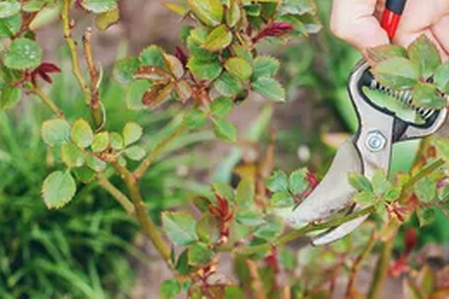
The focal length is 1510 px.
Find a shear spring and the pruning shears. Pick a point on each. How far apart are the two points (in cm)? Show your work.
Shear spring: at (404, 99), depth: about 81.4 cm
Pruning shears: at (387, 121), depth: about 82.6 cm
Difference across the image: about 1.6 cm
Depth difference = 82.6 - 81.4 = 1.2 cm
Total distance = sqrt(difference across the image^2 + depth difference^2) = sqrt(1.6^2 + 1.2^2) = 2.0 cm
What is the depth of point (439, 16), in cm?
88.3
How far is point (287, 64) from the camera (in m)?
1.35
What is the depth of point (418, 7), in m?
0.88
